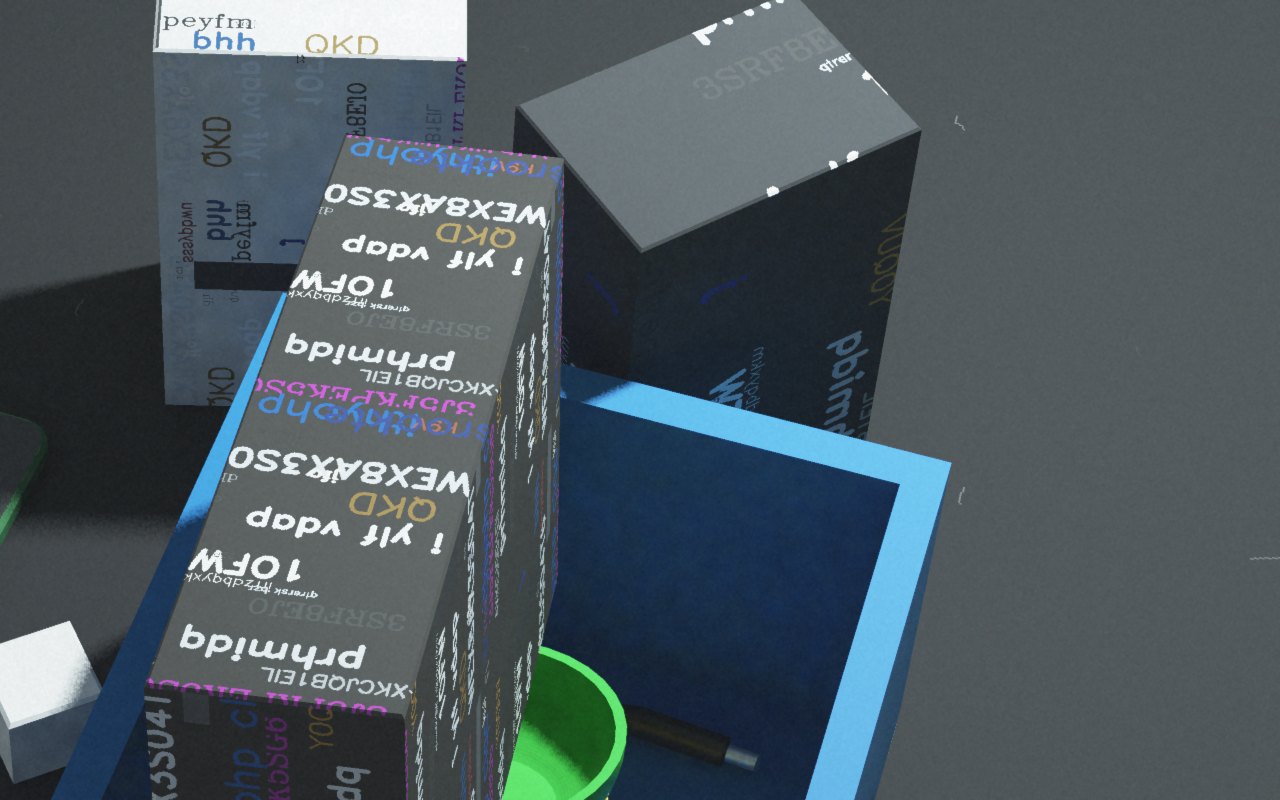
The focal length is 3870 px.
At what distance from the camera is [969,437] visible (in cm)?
126.5

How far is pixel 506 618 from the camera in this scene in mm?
1006

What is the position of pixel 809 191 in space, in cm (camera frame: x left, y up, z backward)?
(-4.9, 6.0, -111.1)

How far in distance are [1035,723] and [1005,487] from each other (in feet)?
0.31

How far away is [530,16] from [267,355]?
0.45m

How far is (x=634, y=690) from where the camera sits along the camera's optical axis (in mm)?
1186

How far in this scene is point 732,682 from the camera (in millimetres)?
1184

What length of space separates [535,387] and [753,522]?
0.13 metres

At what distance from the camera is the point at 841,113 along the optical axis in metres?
1.12

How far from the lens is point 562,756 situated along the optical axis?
109.2 cm

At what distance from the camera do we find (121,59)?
1350 mm

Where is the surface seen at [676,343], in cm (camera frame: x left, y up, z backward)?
(-1.1, 1.6, -112.7)

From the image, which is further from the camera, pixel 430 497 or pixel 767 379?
pixel 767 379

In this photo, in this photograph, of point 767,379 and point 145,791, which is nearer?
point 145,791

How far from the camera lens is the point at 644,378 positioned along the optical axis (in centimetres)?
113.0

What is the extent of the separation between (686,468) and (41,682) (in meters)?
0.20

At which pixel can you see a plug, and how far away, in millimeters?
(686, 738), 1165 millimeters

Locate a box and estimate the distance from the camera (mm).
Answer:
[382, 500], 906 mm
